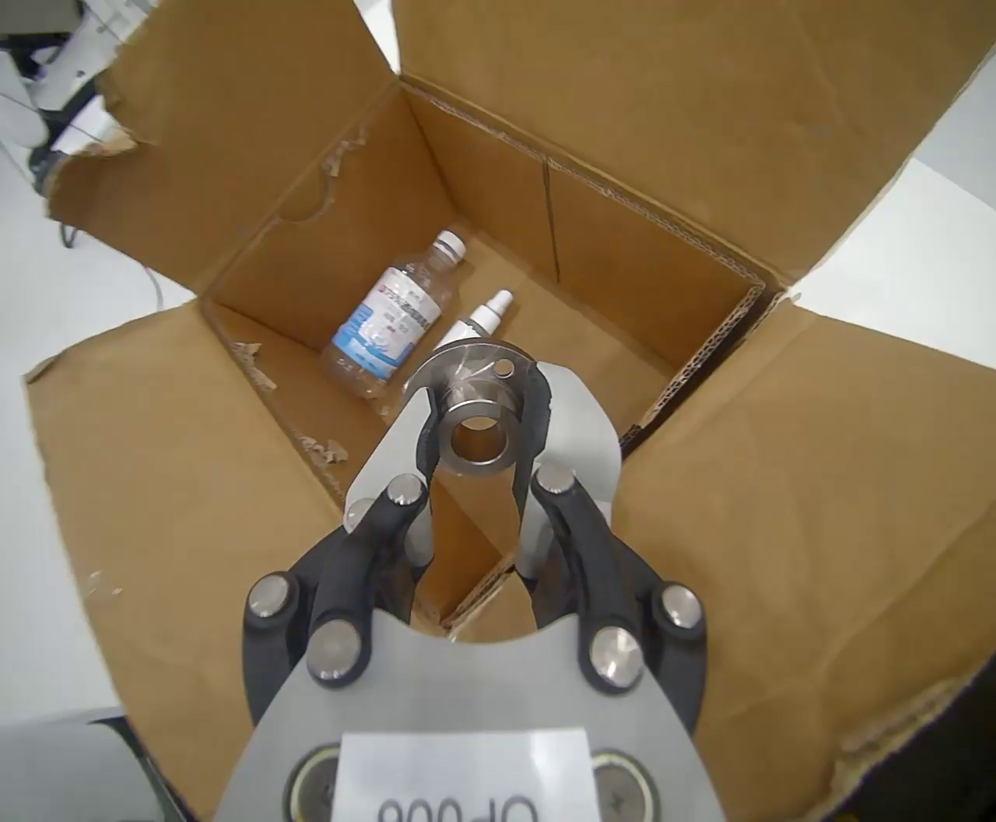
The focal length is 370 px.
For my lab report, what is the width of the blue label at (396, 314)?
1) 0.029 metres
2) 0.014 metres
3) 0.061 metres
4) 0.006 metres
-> 3)
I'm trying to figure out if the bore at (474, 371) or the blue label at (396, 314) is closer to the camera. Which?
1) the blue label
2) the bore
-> 2)
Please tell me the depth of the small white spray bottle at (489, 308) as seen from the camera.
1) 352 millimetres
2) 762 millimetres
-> 1)
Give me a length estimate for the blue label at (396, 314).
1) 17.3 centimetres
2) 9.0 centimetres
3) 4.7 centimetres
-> 2)
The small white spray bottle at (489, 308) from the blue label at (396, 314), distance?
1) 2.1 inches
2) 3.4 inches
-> 2)
